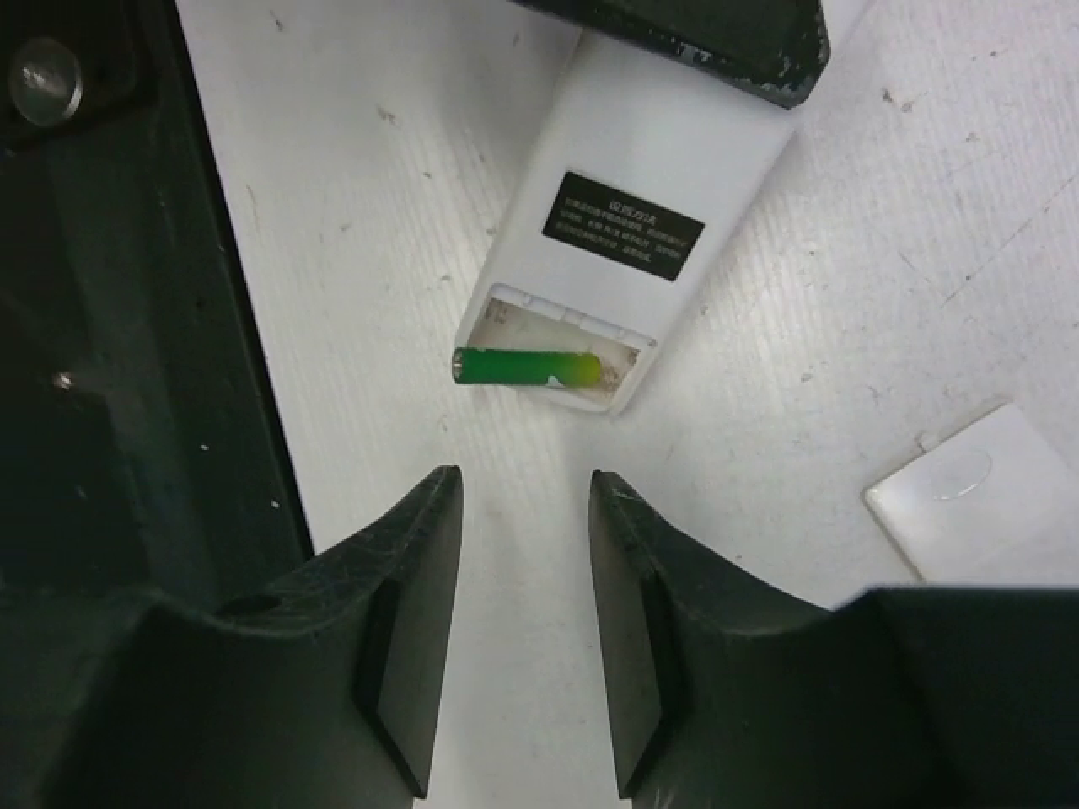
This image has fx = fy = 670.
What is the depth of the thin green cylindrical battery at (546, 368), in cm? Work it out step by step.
True size ≈ 4.3 cm
Edge pixels: (452, 365), (600, 370)
Apparent size = √((600 - 452)² + (370 - 365)²) = 148 px
Distance from the camera = focal length · true size / apparent size = 670 · 4.3 / 148 = 19.5 cm
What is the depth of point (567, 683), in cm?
21.7
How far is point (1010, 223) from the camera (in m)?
0.183
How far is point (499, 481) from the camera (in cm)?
21.8
